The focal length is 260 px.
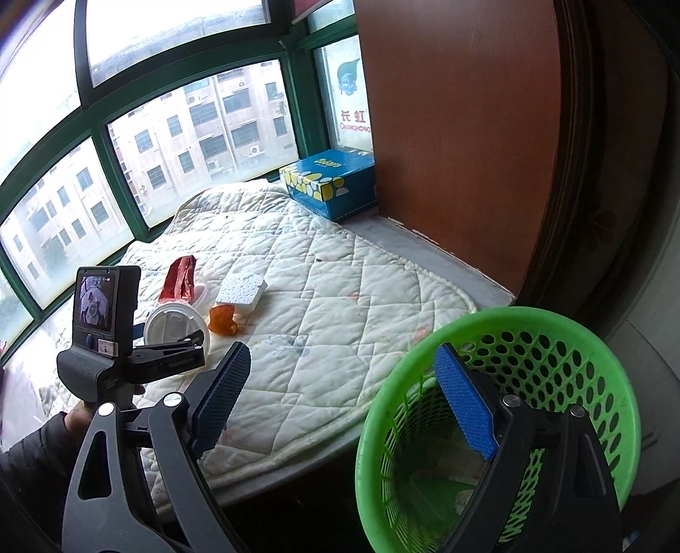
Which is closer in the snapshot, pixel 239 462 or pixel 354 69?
pixel 239 462

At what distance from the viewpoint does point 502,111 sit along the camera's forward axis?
188mm

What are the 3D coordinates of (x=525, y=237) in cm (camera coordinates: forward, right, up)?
(24.0, 20.7, 4.3)

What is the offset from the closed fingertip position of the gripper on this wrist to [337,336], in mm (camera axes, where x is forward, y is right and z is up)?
(161, -6, -33)

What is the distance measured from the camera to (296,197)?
582 mm

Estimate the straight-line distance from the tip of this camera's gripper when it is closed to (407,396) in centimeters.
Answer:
10.4

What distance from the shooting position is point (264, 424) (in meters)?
0.216

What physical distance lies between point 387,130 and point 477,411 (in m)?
0.387

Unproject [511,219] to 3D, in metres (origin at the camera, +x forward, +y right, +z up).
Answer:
(0.250, 0.192, 0.063)

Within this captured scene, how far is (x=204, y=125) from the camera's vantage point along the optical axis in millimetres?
602

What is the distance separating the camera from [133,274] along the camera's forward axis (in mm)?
170

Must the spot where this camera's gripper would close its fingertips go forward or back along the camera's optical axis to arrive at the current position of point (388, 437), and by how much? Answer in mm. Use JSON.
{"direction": "forward", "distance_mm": 39}

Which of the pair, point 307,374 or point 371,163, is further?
point 371,163

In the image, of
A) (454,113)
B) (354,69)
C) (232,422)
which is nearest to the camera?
(232,422)

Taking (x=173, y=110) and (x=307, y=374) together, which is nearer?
(x=307, y=374)

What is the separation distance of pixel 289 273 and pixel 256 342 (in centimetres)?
12.6

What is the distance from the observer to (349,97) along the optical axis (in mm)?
859

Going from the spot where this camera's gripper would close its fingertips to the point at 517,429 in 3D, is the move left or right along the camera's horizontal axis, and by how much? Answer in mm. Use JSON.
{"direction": "right", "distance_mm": 53}

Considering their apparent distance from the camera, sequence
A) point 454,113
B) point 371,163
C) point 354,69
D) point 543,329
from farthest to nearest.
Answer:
point 354,69 → point 371,163 → point 454,113 → point 543,329

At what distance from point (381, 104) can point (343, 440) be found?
1.404ft

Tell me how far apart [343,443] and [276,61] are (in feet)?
3.024

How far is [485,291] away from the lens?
0.307 metres

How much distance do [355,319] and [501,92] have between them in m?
0.301

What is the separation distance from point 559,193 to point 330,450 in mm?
333

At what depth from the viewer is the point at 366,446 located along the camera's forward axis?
5.84 inches

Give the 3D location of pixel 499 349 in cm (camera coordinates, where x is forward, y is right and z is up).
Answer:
(23.2, 16.5, -7.7)

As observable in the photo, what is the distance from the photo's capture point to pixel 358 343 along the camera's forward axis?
0.280 metres
